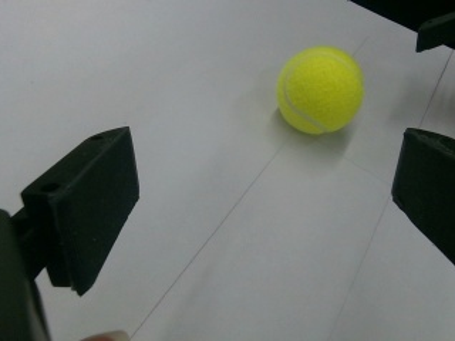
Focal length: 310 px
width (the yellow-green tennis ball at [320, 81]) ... 0.06 meters.
